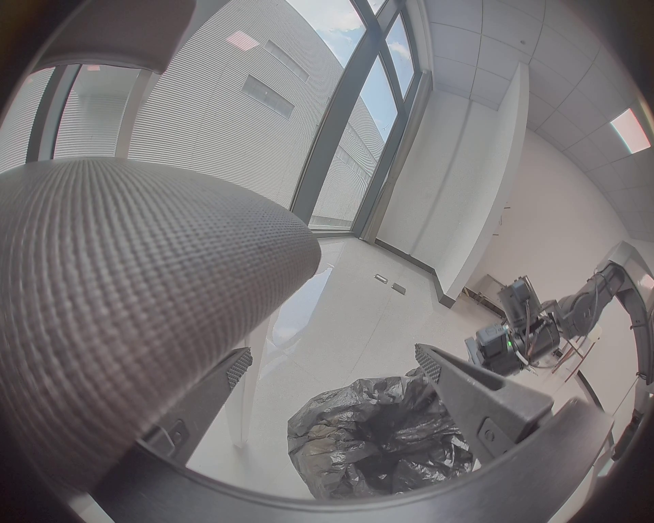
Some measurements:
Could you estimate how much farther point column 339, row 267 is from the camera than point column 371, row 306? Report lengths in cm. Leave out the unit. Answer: 34.7
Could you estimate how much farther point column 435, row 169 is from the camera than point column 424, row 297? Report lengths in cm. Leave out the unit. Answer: 75.3
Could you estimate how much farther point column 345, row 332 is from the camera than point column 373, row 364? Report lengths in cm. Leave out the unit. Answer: 11.8
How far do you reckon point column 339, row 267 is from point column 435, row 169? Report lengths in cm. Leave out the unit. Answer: 226.8
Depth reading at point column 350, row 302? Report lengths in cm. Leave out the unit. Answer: 92.7
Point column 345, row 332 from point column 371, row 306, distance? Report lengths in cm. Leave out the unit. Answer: 31.3
